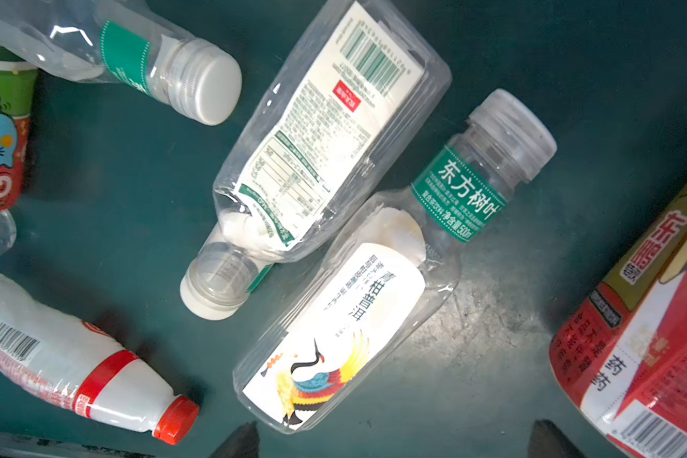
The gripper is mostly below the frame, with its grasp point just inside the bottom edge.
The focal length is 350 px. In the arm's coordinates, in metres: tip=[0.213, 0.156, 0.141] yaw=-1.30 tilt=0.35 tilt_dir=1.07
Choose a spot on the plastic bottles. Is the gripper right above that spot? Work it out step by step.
Plastic bottles: at (66, 27)
Where the gripper would land: (426, 312)
Offset right in the image ≈ -0.190 m
Offset up in the image ≈ 0.132 m
Image right, in the arm's axes = (cos(yaw), sin(yaw)) = (cos(-1.30), sin(-1.30)) = (0.267, -0.964)
Image up, in the arm's axes = (-sin(yaw), cos(yaw)) = (0.964, 0.267)
Move = offset right × image right + offset up × image up = -0.190 × (0.267, -0.964) + 0.132 × (0.964, 0.267) = (0.077, 0.218) m
New position = tip + move = (0.213, 0.156) + (0.077, 0.218) = (0.290, 0.374) m
Distance to move = √(0.077² + 0.218²) = 0.231 m
Lined up (within 0.02 m)? 0.231 ≥ 0.02, so no
